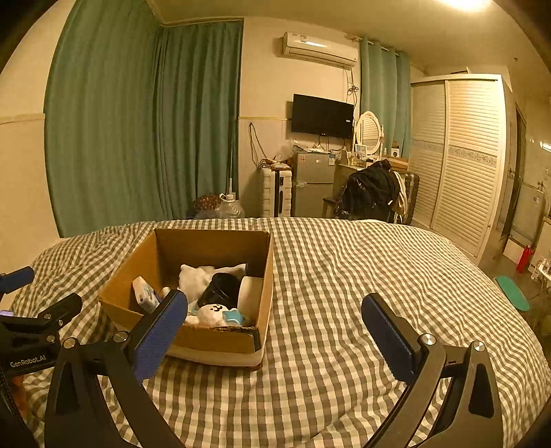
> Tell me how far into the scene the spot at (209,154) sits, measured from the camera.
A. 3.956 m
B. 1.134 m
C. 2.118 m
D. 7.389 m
C
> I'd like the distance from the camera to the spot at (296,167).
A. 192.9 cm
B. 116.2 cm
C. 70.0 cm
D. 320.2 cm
A
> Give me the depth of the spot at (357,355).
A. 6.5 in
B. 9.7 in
B
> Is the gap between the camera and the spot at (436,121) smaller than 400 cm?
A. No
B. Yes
B
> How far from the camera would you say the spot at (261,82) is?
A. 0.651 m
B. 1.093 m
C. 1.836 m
C
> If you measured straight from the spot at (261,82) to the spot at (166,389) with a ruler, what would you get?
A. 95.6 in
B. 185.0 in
A
